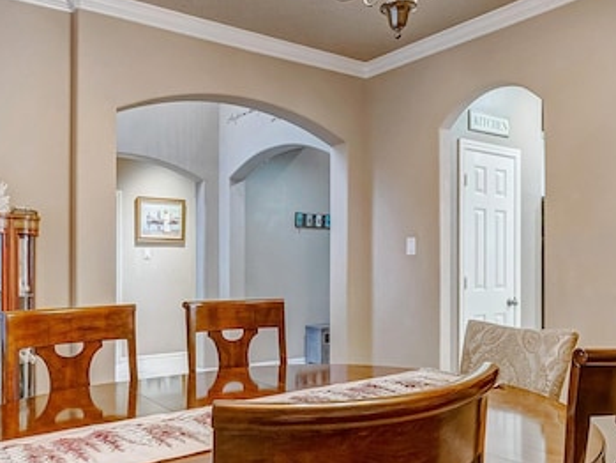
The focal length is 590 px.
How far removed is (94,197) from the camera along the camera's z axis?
10.4ft

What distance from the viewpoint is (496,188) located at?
4460mm

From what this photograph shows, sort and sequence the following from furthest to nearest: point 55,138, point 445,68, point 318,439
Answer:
point 445,68, point 55,138, point 318,439

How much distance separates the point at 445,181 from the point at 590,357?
9.63 feet

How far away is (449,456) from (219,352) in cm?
174

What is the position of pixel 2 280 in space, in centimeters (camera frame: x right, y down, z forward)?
(-143, 23, 265)

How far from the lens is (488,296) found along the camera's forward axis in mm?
4320

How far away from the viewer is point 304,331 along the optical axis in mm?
6930

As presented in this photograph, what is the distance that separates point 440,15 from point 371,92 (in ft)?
3.16

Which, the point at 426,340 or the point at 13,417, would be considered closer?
the point at 13,417

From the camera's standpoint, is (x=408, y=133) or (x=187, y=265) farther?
(x=187, y=265)

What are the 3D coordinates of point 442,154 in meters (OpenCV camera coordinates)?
(0.87, -0.50, 3.94)

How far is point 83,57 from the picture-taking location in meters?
3.15

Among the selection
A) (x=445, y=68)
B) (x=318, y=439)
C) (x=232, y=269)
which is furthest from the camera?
(x=232, y=269)

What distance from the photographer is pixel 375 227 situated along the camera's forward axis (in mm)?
4362

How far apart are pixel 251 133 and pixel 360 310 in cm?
254

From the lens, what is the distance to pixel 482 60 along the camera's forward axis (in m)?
3.66

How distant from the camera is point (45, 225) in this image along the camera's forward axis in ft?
9.98

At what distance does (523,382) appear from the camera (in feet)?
7.09

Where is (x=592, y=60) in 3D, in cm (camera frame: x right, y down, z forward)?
(144, -86, 313)

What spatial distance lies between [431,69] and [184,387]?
2816 mm

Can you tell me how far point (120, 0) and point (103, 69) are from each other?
0.39m

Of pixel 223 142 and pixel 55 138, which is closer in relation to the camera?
pixel 55 138
